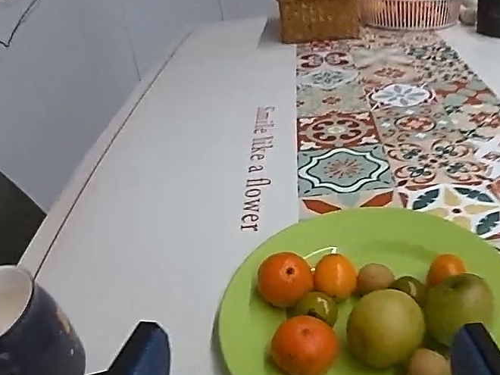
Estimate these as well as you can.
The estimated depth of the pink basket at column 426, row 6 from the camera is 34.6 inches.
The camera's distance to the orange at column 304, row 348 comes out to 10.9 inches.
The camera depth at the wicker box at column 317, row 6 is 33.8 inches.
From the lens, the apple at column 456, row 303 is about 11.1 inches away.
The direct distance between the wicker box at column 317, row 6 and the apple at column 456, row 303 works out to 29.2 inches.
